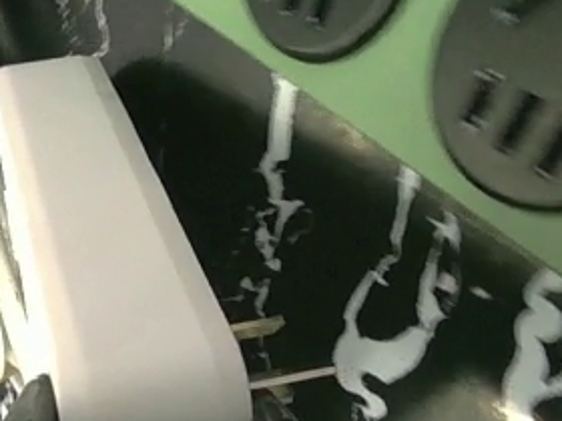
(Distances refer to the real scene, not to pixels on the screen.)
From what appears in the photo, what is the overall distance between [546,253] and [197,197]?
0.354 ft

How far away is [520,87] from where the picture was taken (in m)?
0.112

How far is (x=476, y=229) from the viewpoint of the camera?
152 mm

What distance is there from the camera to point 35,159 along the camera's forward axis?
163mm

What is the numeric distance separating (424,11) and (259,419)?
0.065 meters

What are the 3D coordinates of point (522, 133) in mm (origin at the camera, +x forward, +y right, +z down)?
(112, 32, -10)

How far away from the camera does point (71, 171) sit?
160mm

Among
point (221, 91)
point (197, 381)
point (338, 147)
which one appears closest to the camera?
point (197, 381)

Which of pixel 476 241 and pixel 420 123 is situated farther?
pixel 476 241

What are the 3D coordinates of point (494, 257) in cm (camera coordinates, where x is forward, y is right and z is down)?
(15.0, 3.9, 0.9)

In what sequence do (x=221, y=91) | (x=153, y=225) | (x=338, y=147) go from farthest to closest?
(x=221, y=91), (x=338, y=147), (x=153, y=225)

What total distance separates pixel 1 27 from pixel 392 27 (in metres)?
0.177

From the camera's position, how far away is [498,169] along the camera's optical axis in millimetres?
115

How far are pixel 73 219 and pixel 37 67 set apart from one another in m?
0.069

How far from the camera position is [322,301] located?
17.9 centimetres

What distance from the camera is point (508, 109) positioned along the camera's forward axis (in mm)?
113

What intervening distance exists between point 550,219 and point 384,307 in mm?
61

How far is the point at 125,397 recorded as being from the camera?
0.375 ft

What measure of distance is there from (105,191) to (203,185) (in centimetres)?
4.9

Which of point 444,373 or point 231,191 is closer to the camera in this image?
point 444,373

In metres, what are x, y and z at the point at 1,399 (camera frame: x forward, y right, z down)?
(0.298, -0.112, 0.075)

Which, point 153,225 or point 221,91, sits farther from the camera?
point 221,91

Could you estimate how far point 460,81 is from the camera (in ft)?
0.386
